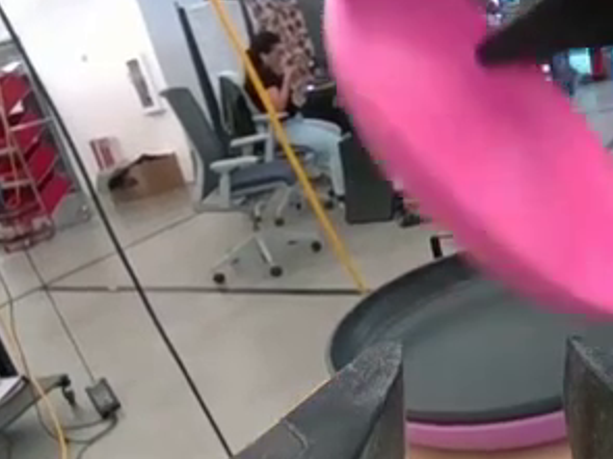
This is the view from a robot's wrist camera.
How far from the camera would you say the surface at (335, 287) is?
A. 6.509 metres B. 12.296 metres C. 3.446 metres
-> C.
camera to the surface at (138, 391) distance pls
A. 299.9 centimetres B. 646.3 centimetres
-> A.
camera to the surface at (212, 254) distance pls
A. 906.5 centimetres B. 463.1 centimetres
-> B.
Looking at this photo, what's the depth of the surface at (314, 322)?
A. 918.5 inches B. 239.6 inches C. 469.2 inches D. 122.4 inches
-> D.
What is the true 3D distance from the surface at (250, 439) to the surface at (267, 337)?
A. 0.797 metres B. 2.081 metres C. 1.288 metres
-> A.
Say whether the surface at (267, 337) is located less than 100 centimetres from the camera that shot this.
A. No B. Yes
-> A.
